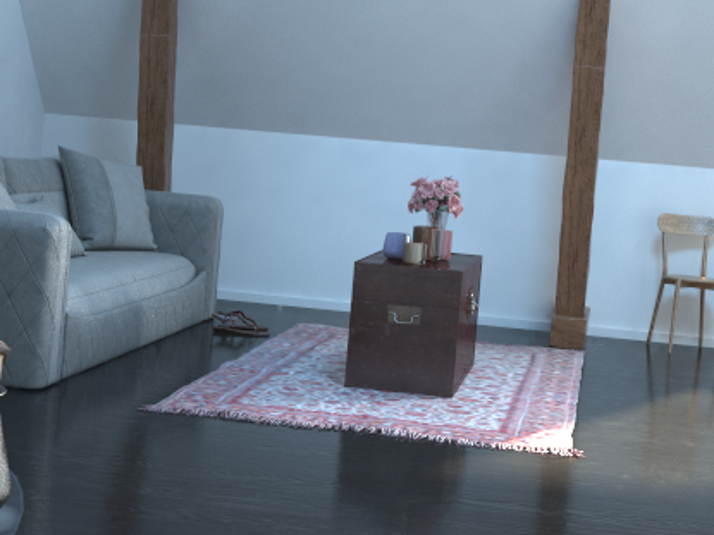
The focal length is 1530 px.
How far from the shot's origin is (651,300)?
8183mm

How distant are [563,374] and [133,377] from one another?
197 centimetres

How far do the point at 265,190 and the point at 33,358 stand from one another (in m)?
3.23

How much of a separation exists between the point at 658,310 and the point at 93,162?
303 cm

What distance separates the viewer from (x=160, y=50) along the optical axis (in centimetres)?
780

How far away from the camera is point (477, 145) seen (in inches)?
325

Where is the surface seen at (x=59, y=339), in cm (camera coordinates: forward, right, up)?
(554, -106, -25)

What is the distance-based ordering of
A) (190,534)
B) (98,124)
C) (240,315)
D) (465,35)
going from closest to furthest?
(190,534), (240,315), (465,35), (98,124)

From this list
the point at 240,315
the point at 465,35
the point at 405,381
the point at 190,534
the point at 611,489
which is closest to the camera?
the point at 190,534

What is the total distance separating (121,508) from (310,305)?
4.57 meters

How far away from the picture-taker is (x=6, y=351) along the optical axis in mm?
3748

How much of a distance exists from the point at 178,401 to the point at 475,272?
5.40ft

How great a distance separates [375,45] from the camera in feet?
25.9

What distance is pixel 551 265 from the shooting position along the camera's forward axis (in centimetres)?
825

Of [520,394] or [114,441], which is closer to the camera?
[114,441]

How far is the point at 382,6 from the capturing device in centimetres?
770

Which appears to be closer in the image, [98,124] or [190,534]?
[190,534]

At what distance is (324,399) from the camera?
5.67 meters

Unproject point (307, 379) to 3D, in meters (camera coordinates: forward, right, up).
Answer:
(6.09, -0.19, -0.44)

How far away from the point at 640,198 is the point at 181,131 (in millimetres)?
2567

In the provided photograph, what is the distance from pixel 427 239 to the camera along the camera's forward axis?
624 cm

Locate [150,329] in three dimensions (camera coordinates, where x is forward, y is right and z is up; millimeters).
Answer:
(6651, -887, -262)
